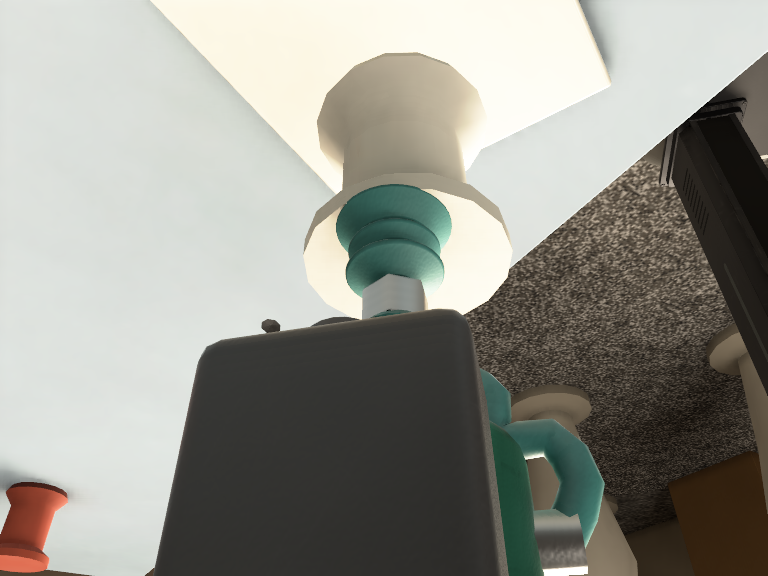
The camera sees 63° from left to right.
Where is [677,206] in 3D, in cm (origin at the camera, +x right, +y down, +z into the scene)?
(64.5, -17.9, 136.4)

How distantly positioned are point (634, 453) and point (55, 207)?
8.054ft

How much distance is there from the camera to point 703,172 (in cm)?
82.2

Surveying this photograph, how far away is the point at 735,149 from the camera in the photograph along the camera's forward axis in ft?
2.680

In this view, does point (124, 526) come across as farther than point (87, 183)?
Yes

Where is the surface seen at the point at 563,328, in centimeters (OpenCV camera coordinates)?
(49.9, 11.2, 172.4)

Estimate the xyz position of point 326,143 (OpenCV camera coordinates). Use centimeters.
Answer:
(-1.6, -4.0, 17.4)

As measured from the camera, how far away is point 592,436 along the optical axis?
225.6 cm

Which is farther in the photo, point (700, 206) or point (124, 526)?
point (700, 206)

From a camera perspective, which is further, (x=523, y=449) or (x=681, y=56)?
(x=681, y=56)

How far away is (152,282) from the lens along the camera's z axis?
333mm

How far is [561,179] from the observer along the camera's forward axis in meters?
0.278

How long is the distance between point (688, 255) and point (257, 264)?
1.416 m

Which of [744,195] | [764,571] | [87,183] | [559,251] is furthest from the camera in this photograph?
[764,571]

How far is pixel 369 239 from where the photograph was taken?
123 mm

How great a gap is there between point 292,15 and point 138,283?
183 mm

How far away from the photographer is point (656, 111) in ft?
0.823

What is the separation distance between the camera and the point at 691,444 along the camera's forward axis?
2314 millimetres

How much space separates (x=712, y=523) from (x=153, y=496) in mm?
2443

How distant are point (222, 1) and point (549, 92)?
0.121m

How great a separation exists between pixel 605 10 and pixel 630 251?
1359mm

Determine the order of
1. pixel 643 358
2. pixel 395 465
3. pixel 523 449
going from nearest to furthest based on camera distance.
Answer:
1. pixel 395 465
2. pixel 523 449
3. pixel 643 358

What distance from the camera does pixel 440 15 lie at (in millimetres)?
211
